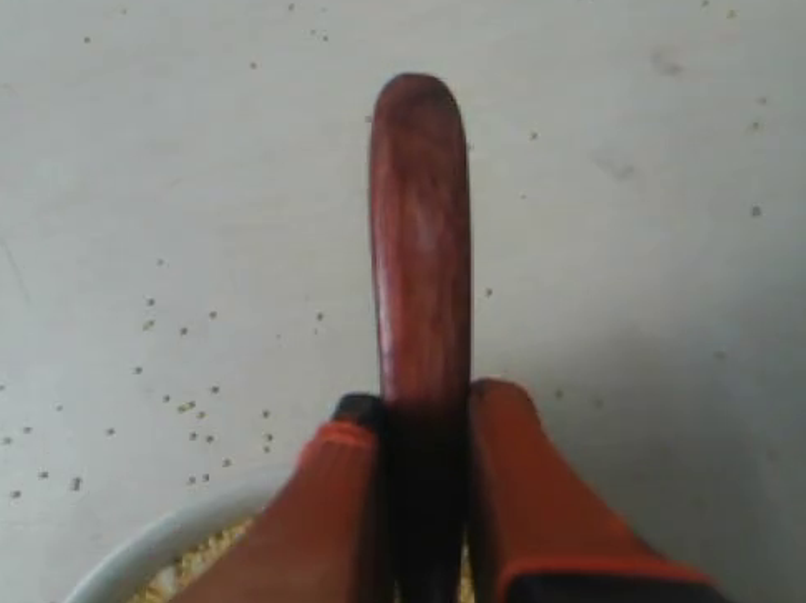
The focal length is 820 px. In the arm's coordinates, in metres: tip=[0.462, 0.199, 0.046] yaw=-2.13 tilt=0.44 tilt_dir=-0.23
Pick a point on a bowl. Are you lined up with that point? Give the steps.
Bowl: pixel (98, 598)
Spot straight below the gripper: (429, 464)
Offset right in the picture ≈ -0.061 m
Offset up in the picture ≈ -0.030 m
Picture right, in the arm's axes = (cos(yaw), sin(yaw)) = (cos(-2.13), sin(-2.13)) = (-0.531, -0.848)
Picture up, in the arm's axes = (-sin(yaw), cos(yaw)) = (0.848, -0.531)
Move = offset right × picture right + offset up × picture up = -0.061 × (-0.531, -0.848) + (-0.030) × (0.848, -0.531) = (0.007, 0.068) m
Target = tip + move = (0.462, 0.199) + (0.007, 0.068) = (0.469, 0.267) m
Length of the move = √(0.007² + 0.068²) = 0.068 m
Lined up (within 0.02 m)? 0.068 ≥ 0.02, so no
